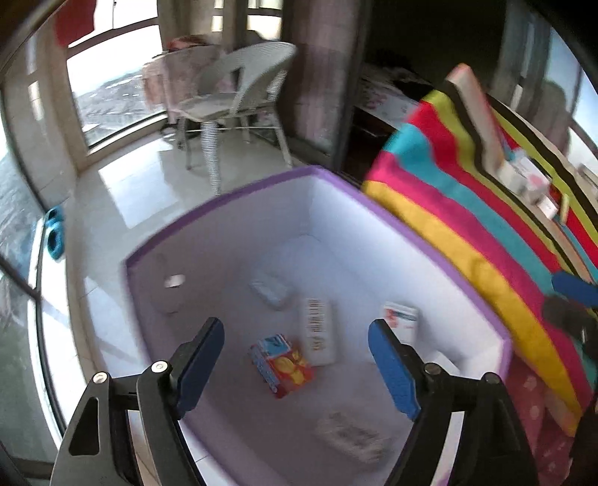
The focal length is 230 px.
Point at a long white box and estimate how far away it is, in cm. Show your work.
Position in the image: (318, 333)
Opposite edges: (301, 333), (335, 330)
Size in the image = sqrt((335 - 301)^2 + (333 - 330)^2) = 34 px
True size ≈ 3.7 cm
Distance from the camera = focal length * true size / size in the image = 230 * 3.7 / 34 = 25.0 cm
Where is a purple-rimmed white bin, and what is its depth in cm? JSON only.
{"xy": [374, 209], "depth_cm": 22.3}
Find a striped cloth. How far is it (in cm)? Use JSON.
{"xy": [486, 232], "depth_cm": 16.7}
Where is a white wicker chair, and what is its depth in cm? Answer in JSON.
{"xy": [239, 82], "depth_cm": 106.7}
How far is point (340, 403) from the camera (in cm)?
19.8
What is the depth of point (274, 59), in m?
0.811
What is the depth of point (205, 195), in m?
1.087
